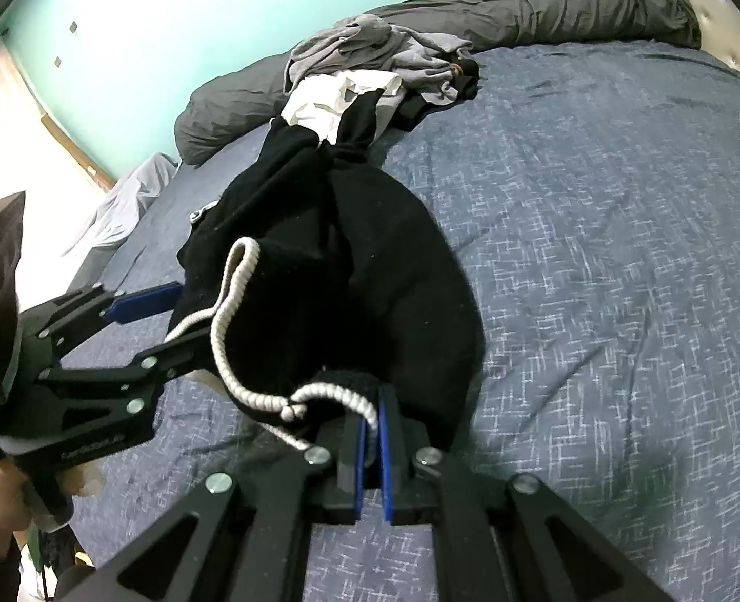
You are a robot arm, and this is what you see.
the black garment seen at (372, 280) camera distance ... 20.2 cm.
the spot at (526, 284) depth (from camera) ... 21.0 cm.
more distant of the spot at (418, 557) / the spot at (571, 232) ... The spot at (571, 232).
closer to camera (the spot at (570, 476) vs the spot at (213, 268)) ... The spot at (570, 476).
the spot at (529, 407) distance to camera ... 16.6 cm.
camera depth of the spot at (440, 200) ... 29.9 cm.
